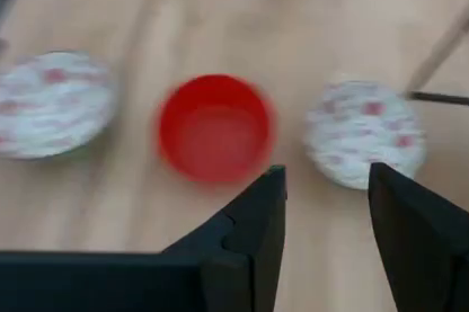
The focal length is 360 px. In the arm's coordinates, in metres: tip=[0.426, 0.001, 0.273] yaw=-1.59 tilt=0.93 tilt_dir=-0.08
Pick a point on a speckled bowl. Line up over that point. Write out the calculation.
Speckled bowl: pixel (364, 131)
Where the gripper would land: (276, 289)
Gap right in the picture: about 0.095 m
Gap up in the picture: about 0.164 m
Picture right, in the arm's axes = (cos(yaw), sin(yaw)) = (cos(-1.59), sin(-1.59)) = (-0.019, -1.000)
Picture up, in the arm's axes = (-sin(yaw), cos(yaw)) = (1.000, -0.019)
Move = gap right * picture right + gap up * picture up = 0.095 * (-0.019, -1.000) + 0.164 * (1.000, -0.019) = (0.162, -0.098) m
Goal = tip + move = (0.426, 0.001) + (0.162, -0.098) = (0.588, -0.097) m
Distance to move = sqrt(0.162^2 + (-0.098)^2) = 0.189 m
Lined up to begin with (within 0.02 m)? 0.189 >= 0.02, so no
